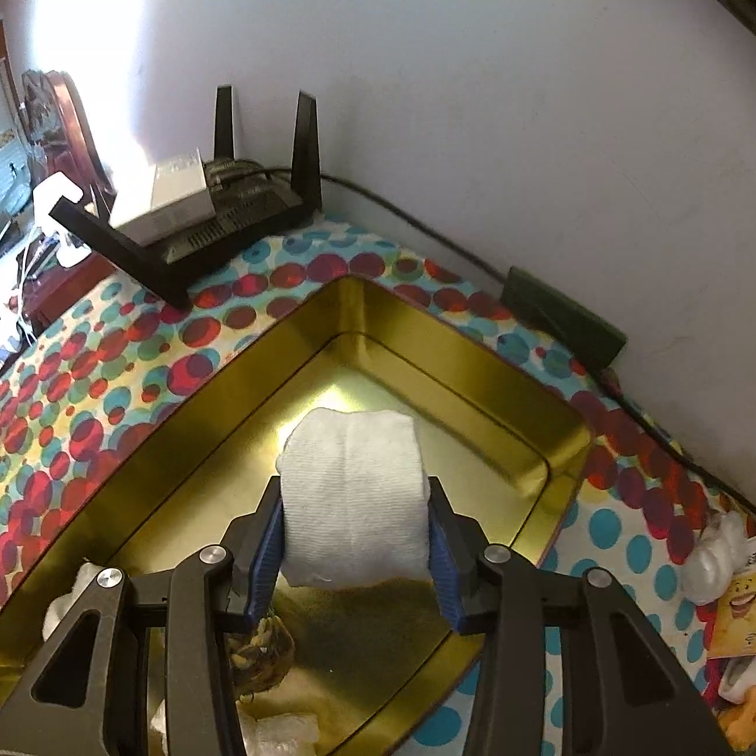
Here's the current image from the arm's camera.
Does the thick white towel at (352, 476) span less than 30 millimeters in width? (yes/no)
No
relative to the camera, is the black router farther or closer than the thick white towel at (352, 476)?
Farther
